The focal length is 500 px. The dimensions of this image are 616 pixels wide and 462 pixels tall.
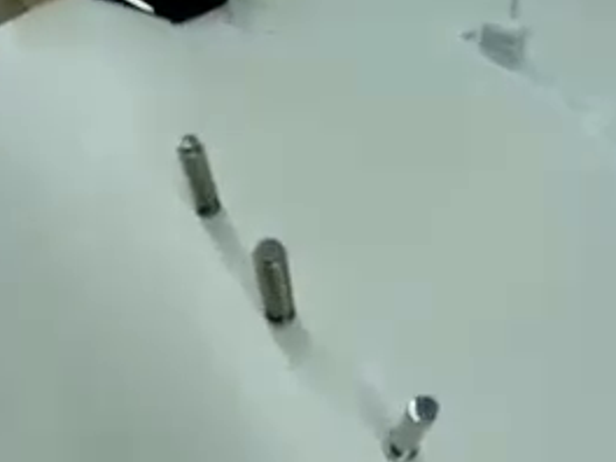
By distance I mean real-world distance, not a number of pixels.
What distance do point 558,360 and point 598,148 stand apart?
18.9cm

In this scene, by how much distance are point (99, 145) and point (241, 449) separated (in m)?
0.261

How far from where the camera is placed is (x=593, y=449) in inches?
7.81

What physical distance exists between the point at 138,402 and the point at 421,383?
0.466ft

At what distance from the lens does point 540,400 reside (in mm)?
218

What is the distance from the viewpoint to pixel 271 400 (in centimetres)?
22.7

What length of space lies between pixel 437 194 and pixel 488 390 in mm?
130

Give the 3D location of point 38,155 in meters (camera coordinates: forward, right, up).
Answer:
(0.358, -0.220, 0.066)

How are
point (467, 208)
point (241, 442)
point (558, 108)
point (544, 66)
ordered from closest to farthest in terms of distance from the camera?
point (241, 442), point (467, 208), point (558, 108), point (544, 66)

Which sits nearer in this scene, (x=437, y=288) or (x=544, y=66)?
(x=437, y=288)

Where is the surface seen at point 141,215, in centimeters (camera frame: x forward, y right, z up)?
(30.7, -10.8, 1.1)

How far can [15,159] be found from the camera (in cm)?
35.7

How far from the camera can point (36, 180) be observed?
0.337 meters

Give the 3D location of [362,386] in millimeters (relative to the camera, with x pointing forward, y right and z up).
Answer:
(229, 28, -75)

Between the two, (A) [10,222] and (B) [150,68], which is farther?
(B) [150,68]

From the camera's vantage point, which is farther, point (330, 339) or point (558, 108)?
point (558, 108)

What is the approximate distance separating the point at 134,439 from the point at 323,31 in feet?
1.265

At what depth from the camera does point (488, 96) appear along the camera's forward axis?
1.207ft

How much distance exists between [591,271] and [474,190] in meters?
0.092

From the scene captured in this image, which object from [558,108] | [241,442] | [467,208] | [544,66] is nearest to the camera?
[241,442]

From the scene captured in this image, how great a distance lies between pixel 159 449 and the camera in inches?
8.31

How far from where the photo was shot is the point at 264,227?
0.295 meters

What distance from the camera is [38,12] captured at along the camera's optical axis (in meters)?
0.570
